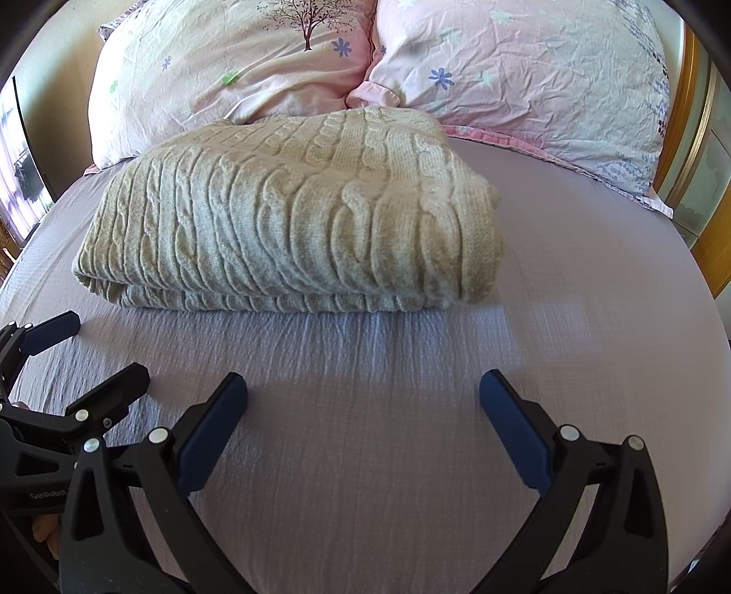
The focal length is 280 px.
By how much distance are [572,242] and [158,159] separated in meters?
0.284

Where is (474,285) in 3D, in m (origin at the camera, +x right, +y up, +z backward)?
(0.039, 0.005, -0.094)

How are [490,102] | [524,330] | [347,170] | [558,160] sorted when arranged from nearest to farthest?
[347,170] < [524,330] < [490,102] < [558,160]

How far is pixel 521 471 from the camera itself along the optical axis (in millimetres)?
67

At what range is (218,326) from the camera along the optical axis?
134 mm

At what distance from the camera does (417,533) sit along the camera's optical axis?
3.08 inches

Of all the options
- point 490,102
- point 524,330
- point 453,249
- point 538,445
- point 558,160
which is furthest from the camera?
point 558,160

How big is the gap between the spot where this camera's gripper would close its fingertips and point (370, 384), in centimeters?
1.2

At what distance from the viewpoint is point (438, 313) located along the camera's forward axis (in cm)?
13.8

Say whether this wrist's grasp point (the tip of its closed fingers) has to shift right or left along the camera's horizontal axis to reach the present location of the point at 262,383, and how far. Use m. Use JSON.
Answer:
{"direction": "left", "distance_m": 0.047}

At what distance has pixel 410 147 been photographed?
126 millimetres

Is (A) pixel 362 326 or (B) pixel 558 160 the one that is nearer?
(A) pixel 362 326

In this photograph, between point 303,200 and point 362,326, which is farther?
point 362,326

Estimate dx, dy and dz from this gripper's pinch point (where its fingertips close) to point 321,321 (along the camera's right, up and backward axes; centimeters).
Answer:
(-2.2, 2.6, -0.7)

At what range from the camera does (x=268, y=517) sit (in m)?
0.082

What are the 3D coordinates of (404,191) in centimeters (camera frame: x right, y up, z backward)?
(1.5, 4.0, -9.9)

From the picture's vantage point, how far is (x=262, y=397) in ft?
0.371

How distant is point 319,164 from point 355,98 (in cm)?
22.8

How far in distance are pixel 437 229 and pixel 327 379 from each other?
0.252 ft

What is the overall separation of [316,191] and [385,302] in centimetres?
5.8

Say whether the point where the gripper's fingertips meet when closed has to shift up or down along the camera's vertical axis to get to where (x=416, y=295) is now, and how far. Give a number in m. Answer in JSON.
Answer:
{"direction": "up", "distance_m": 0.038}

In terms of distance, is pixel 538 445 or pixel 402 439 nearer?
pixel 538 445

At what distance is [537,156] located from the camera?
0.256 metres

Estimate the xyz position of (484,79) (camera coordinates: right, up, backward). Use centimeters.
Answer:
(12.2, 22.3, -19.9)

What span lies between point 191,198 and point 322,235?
6.4 cm

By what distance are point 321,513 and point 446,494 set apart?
0.162ft

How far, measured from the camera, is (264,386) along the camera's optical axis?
116mm
